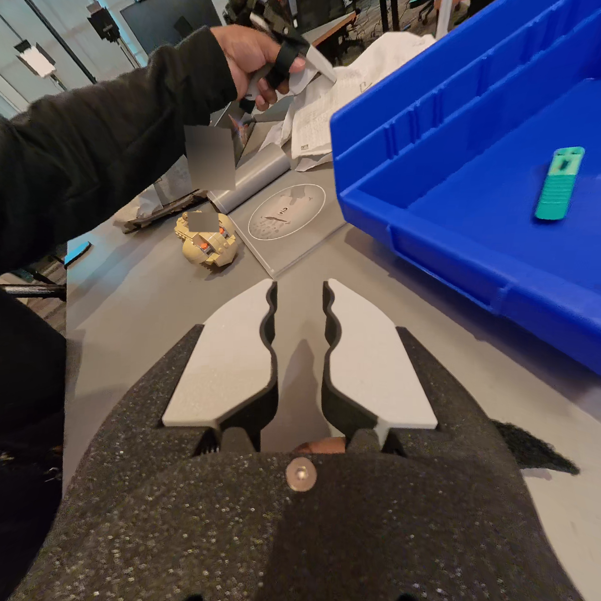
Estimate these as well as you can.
Q: Can you tell how far point column 581, row 383 is from the camera? (in cm) Round it.
A: Approximately 12 centimetres.
Q: In three-dimensional space, how far apart are point column 446, row 354 and point column 405, row 598? (in cm) Round it.
A: Approximately 14 centimetres.
Q: Give me the depth of point column 481, row 433. (in cm) Round it.
A: Approximately 6 centimetres.
